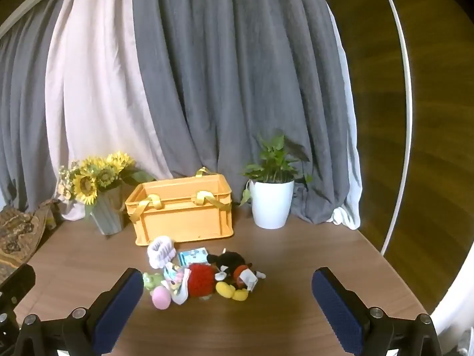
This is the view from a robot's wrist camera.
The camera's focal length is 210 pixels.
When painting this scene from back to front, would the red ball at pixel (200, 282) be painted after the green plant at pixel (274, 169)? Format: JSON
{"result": "yes"}

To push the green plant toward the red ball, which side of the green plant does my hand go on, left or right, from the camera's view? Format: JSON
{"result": "right"}

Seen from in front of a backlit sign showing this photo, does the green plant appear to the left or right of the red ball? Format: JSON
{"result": "right"}

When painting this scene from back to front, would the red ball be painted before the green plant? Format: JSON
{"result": "no"}

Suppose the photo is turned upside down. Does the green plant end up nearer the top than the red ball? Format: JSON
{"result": "no"}

